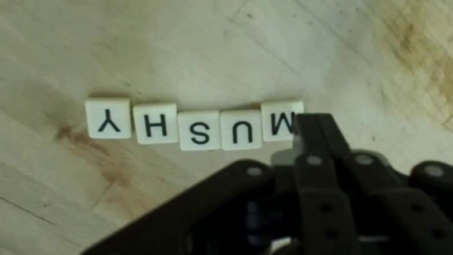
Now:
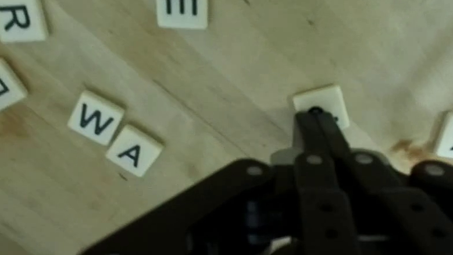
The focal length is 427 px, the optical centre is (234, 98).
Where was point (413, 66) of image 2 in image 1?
[40, 60]
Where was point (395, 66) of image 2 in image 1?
[24, 62]
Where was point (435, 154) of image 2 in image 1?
[90, 137]
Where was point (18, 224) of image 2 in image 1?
out of view
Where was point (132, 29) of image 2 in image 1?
out of view
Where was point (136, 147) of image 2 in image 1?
out of view
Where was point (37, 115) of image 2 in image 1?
out of view
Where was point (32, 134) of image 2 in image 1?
out of view
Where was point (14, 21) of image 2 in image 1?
out of view
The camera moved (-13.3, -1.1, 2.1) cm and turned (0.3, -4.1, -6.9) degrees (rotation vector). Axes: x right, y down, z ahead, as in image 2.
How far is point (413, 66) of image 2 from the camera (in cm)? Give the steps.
In image 1: (40, 60)
Lens distortion: small
Corrected for the turn = (40, 60) rotated by (-0.3, 4.1, 6.9) degrees = (81, 43)
Disparity in x = 81 - 413 = -332 px
Pixels from centre = 81 - 234 = -153 px
Depth = (focal length * move right - pixels from centre * move ahead) / disparity = (427 * (-13.3) - (-153) * 2.1) / (-332) = (-5679.1 - (-321.3)) / (-332) = -5357.8 / (-332) = 16.1 cm
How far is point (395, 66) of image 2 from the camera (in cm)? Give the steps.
In image 1: (24, 62)
Lens distortion: small
Corrected for the turn = (24, 62) rotated by (-0.3, 4.1, 6.9) degrees = (66, 43)
Disparity in x = 66 - 395 = -329 px
Pixels from centre = 66 - 234 = -168 px
Depth = (focal length * move right - pixels from centre * move ahead) / disparity = (427 * (-13.3) - (-168) * 2.1) / (-329) = (-5679.1 - (-352.8)) / (-329) = -5326.3 / (-329) = 16.2 cm
